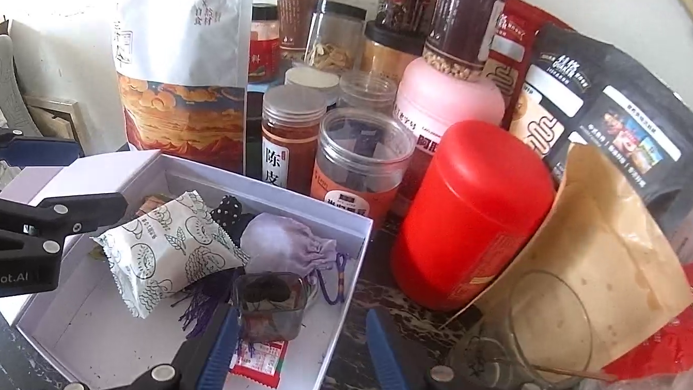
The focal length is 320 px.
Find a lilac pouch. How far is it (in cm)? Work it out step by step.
Position in the image: (287, 243)
Edge pixels: (240, 241), (338, 254)
Apparent span = sqrt((338 - 240)^2 + (254 - 241)^2) = 99 px
Actual span: about 7.9 cm
Distance = focal length * actual span / apparent span = 320 * 7.9 / 99 = 25.5 cm
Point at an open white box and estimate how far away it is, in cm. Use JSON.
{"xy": [70, 336], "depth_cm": 21.9}
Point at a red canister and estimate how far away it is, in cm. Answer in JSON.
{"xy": [468, 217], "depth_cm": 19.4}
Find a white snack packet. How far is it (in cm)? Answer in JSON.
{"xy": [168, 253], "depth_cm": 20.7}
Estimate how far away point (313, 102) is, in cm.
27.1
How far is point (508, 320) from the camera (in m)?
0.157
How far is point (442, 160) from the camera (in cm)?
20.7
